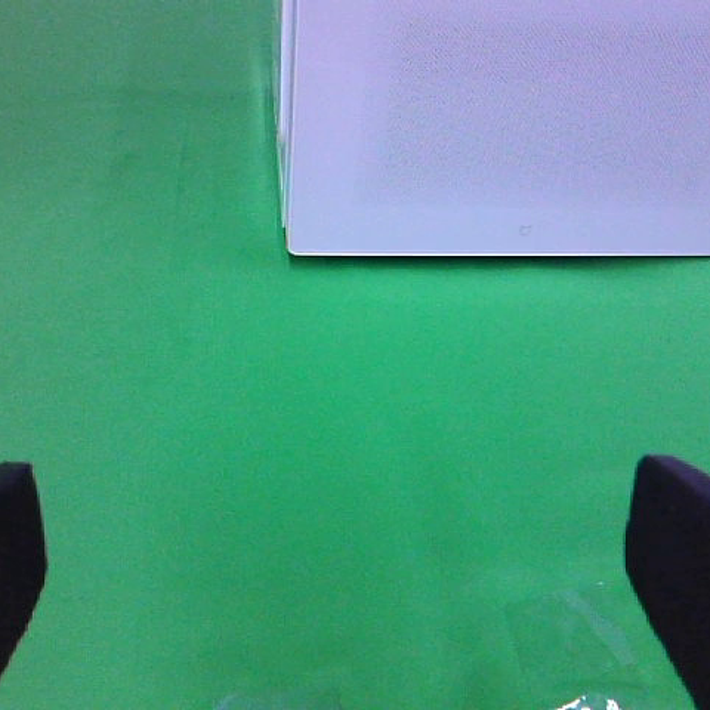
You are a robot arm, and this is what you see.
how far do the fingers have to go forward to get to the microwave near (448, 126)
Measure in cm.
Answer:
38.7 cm
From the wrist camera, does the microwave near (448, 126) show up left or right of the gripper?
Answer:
right
